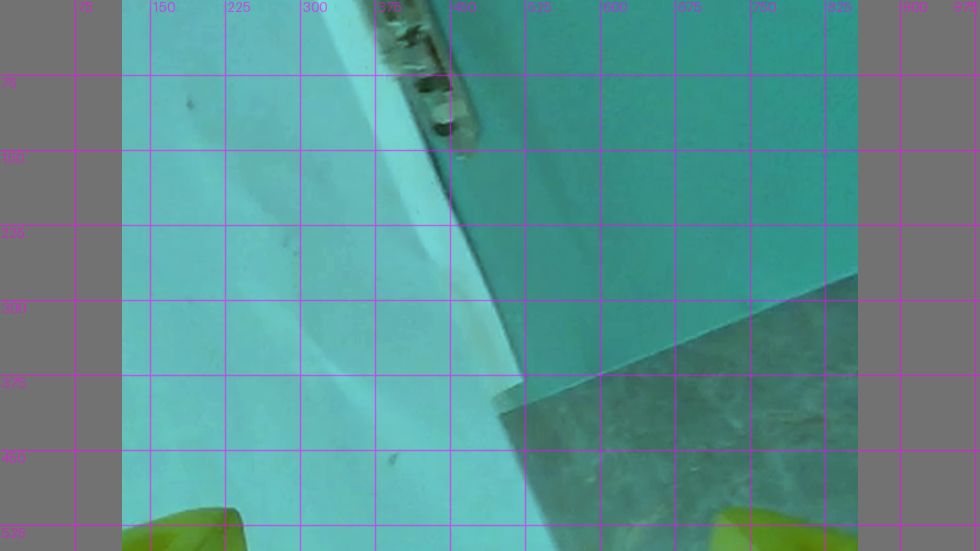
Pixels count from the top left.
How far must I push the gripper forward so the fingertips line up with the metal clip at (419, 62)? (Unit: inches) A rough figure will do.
approximately 11 inches
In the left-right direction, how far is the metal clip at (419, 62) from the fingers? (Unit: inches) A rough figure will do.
left by 1 inch
